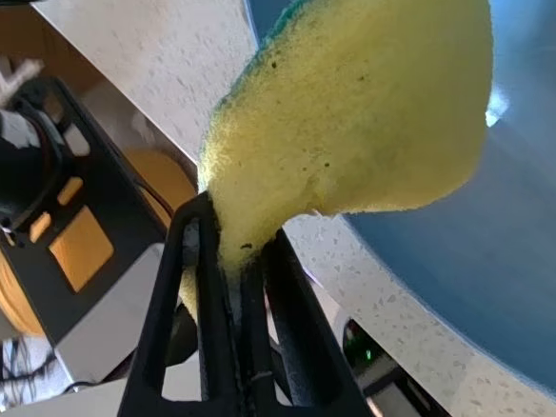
distance from camera to the spot at pixel (79,285) ... 49 centimeters
the spot at pixel (206,73) depth estimate ... 39 centimeters
3D distance between the spot at pixel (116,7) and the spot at pixel (77,292) ... 23 centimeters
distance from camera to the spot at pixel (82,327) ... 48 centimeters
the spot at pixel (116,7) camera distance ... 44 centimeters
